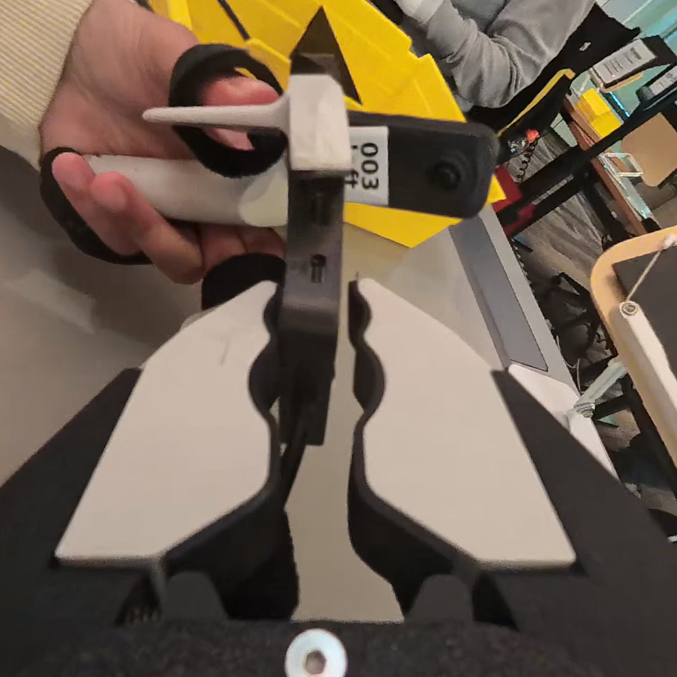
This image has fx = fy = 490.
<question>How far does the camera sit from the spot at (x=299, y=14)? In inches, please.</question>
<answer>It's 17.7 in away.</answer>
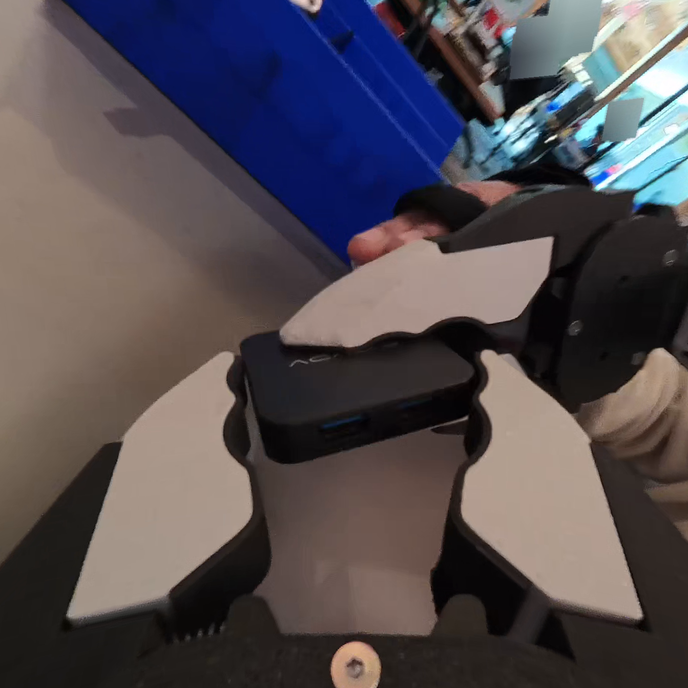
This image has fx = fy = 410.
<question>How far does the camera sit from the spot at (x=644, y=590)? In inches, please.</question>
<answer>It's 2.2 in away.</answer>
